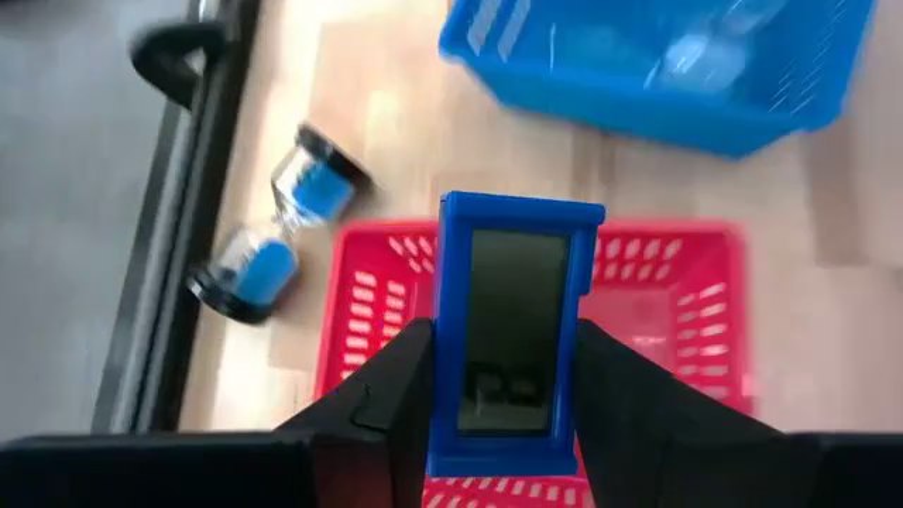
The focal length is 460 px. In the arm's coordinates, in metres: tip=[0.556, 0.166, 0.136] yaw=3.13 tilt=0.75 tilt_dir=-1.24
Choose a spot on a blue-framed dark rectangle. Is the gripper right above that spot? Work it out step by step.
Blue-framed dark rectangle: at (514, 335)
Spot straight below the gripper: (497, 337)
Gap right in the image ≈ 0.004 m
Gap up in the image ≈ 0.000 m
Image right, in the arm's axes = (cos(yaw), sin(yaw)) = (cos(3.13), sin(3.13)) = (-1.000, 0.012)
Image up, in the arm's axes = (-sin(yaw), cos(yaw)) = (-0.012, -1.000)
Move = gap right × image right + gap up × image up = 0.004 × (-1.000, 0.012) + 0.000 × (-0.012, -1.000) = (-0.004, 0.000) m
Target = tip + move = (0.556, 0.166) + (-0.004, 0.000) = (0.552, 0.166) m
Length of the move = √((-0.004)² + 0.000²) = 0.004 m
Lined up (within 0.02 m)? 0.004 < 0.02, so yes
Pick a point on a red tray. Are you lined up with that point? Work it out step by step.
Red tray: at (663, 282)
Spot straight below the gripper: (497, 337)
Gap right in the image ≈ 0.060 m
Gap up in the image ≈ 0.056 m
Image right, in the arm's axes = (cos(yaw), sin(yaw)) = (cos(3.13), sin(3.13)) = (-1.000, 0.012)
Image up, in the arm's axes = (-sin(yaw), cos(yaw)) = (-0.012, -1.000)
Move = gap right × image right + gap up × image up = 0.060 × (-1.000, 0.012) + 0.056 × (-0.012, -1.000) = (-0.061, -0.055) m
Target = tip + move = (0.556, 0.166) + (-0.061, -0.055) = (0.495, 0.111) m
Length of the move = √((-0.061)² + (-0.055)²) = 0.082 m
Lined up (within 0.02 m)? 0.082 ≥ 0.02, so no
